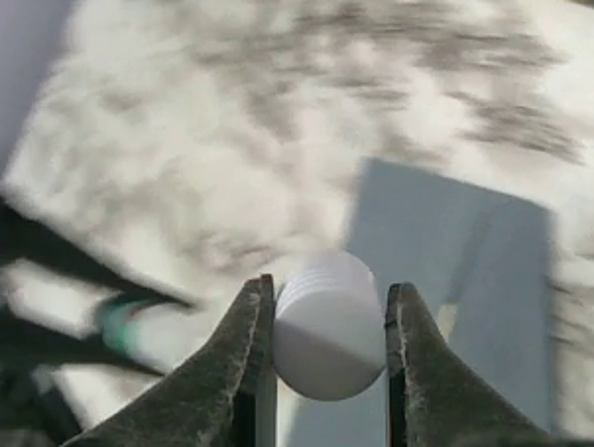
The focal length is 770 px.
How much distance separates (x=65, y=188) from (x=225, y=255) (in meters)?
0.25

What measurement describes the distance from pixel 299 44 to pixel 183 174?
0.471 ft

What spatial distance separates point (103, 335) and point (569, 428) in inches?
8.62

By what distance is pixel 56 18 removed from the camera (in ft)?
2.69

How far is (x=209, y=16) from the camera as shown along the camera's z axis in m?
0.62

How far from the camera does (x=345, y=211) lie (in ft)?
1.58

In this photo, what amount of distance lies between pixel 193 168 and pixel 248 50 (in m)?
0.10

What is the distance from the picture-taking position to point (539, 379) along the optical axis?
37.1 cm

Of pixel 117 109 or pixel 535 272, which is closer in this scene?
pixel 535 272

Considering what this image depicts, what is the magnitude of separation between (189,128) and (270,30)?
0.345 ft

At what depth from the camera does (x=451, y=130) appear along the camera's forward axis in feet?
1.42

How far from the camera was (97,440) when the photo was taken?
80 millimetres

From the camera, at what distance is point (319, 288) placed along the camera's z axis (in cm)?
13.2

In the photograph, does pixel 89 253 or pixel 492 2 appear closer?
pixel 89 253

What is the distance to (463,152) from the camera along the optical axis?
426 millimetres

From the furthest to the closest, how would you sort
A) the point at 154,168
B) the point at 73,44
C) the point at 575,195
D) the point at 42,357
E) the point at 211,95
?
the point at 73,44, the point at 154,168, the point at 211,95, the point at 575,195, the point at 42,357

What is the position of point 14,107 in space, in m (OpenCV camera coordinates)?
(-0.298, -0.124, 0.847)

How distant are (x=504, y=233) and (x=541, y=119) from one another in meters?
0.06

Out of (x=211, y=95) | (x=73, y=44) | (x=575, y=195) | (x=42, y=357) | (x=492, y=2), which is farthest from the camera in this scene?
(x=73, y=44)

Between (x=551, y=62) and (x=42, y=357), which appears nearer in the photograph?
(x=42, y=357)

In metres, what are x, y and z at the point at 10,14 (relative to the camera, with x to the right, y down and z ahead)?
(-0.285, -0.209, 0.793)

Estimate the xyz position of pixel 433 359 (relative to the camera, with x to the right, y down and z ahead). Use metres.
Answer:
(0.018, 0.018, 0.102)

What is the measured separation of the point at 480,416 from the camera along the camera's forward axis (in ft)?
0.27
